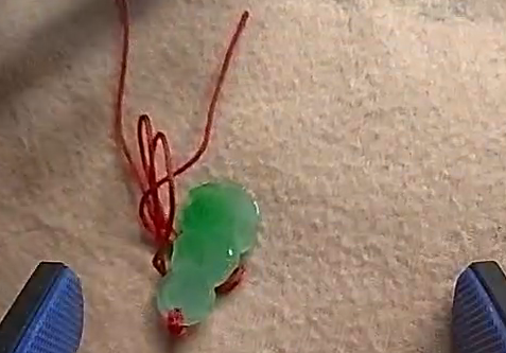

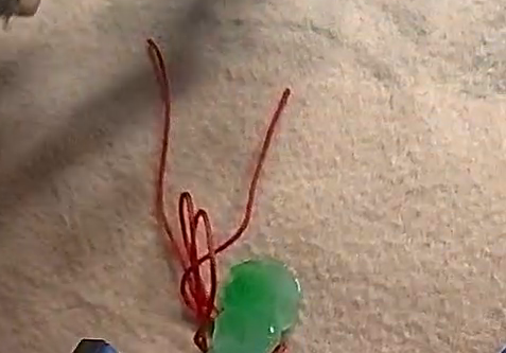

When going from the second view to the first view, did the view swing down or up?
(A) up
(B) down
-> B
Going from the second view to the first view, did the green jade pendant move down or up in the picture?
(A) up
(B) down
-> A
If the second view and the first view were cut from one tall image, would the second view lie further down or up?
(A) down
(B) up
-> B
